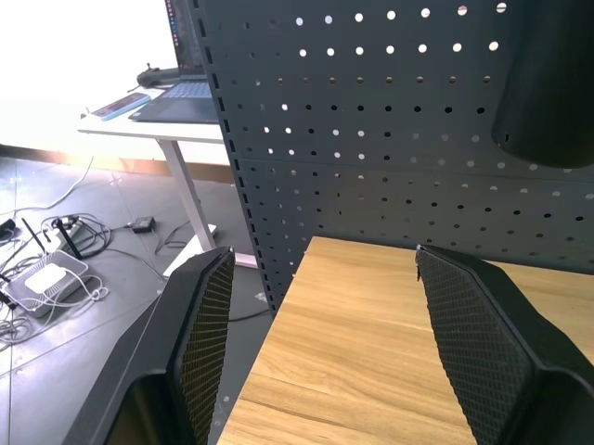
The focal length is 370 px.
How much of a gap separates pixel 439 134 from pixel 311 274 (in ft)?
0.64

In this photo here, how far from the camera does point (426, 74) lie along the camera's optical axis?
0.952ft

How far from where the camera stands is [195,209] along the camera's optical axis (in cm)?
123.8

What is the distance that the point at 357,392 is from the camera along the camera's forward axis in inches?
11.67

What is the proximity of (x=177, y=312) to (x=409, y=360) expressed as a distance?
289 mm

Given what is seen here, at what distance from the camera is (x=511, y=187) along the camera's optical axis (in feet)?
1.08

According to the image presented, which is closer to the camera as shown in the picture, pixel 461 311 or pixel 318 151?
pixel 461 311

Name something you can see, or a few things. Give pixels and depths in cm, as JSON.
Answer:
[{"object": "desk", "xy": [140, 121], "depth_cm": 90.6}]

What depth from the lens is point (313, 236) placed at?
46.5 cm

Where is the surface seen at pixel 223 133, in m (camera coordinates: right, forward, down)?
(-0.084, 0.419, -0.104)

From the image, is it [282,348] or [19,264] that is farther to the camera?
[19,264]

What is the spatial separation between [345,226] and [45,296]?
149.0 cm

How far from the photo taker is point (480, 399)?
0.233ft

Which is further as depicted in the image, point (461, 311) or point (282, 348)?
point (282, 348)

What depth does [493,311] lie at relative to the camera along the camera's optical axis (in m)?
0.07

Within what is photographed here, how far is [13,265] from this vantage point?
1682 millimetres

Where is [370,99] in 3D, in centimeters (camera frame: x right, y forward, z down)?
(6.4, 32.1, -10.9)

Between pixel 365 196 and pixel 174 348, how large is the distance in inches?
13.73
